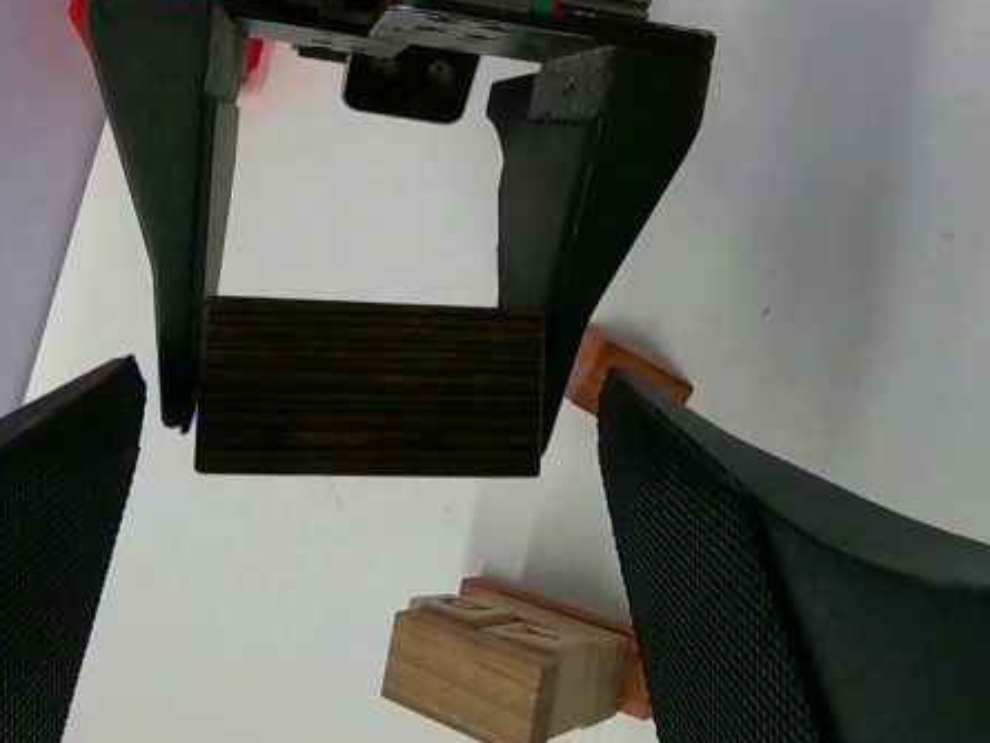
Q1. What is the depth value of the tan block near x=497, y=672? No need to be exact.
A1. Roughly 11 inches from the viewpoint.

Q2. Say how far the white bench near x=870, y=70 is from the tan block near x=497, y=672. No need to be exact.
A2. 11 inches

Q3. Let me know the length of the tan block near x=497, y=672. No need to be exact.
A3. Best guess, 2 inches.

